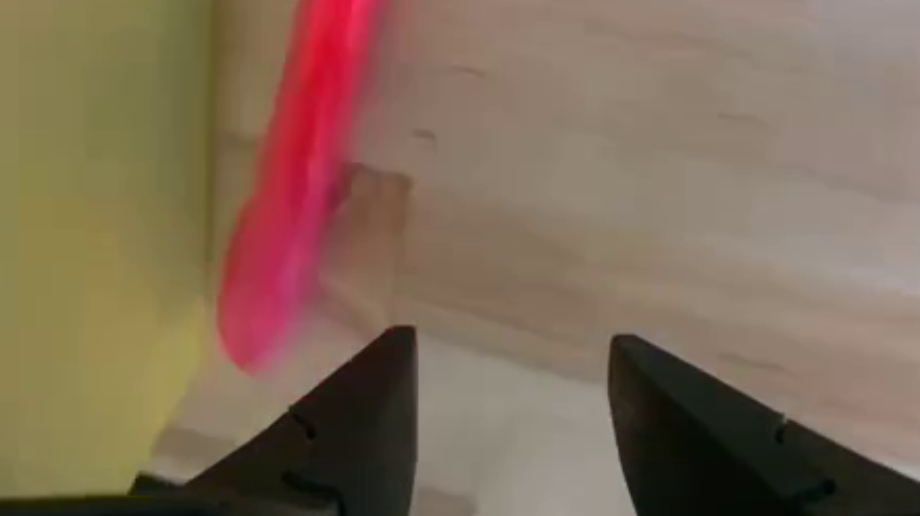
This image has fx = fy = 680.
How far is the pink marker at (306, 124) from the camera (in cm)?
11.3
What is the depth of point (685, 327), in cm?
12.0
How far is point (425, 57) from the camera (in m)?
0.10
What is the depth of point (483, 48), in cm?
10.3
